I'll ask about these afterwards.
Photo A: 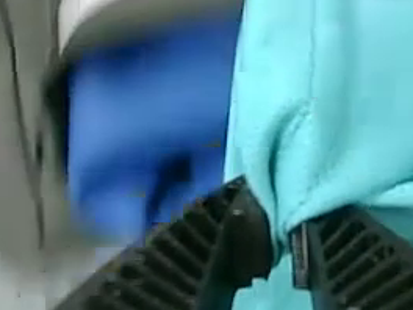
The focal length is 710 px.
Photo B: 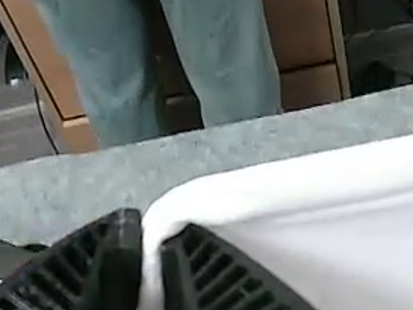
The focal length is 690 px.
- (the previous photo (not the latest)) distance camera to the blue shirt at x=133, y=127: 179mm
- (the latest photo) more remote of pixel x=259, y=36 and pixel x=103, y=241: pixel x=259, y=36
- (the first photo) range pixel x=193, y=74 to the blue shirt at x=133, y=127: 19mm
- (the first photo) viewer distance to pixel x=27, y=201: 206mm
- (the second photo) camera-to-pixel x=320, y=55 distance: 1144mm
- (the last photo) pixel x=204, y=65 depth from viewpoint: 915mm
